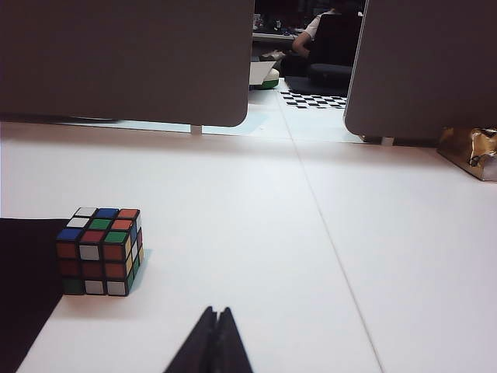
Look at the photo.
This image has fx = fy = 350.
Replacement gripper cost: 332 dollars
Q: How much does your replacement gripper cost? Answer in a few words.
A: 332 dollars
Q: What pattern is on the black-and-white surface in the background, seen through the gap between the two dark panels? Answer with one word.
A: Checkered
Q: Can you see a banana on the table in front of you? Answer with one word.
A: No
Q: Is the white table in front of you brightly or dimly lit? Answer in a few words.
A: Brightly lit
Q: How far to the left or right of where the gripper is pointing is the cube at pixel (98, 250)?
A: 12.3 centimeters to the left.
